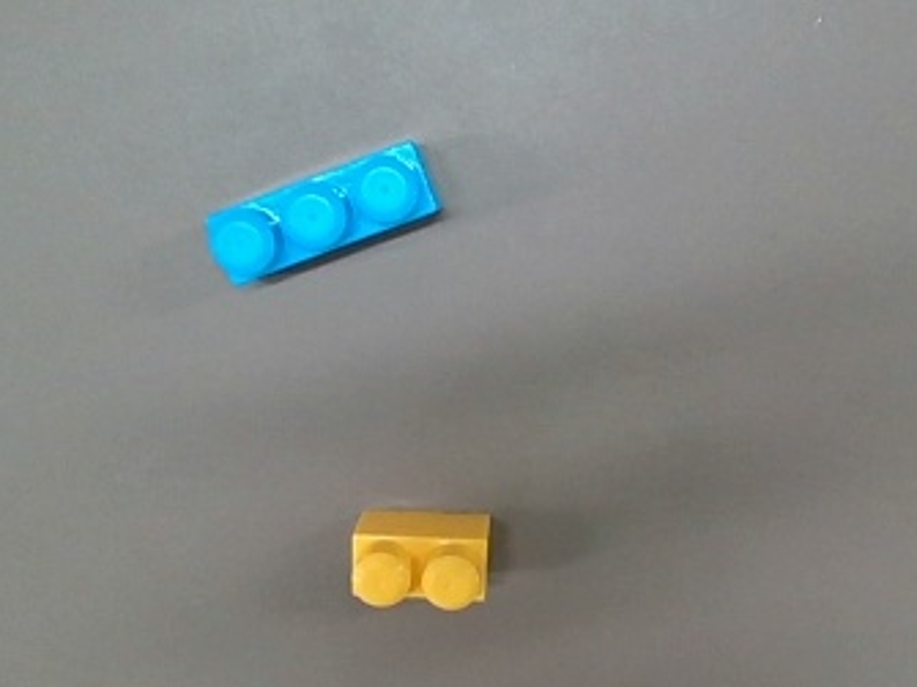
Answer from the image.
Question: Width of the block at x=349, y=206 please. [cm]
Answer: 3.2 cm

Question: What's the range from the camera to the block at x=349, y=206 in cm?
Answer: 44.3 cm

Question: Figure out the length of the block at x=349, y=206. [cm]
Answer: 9.4 cm

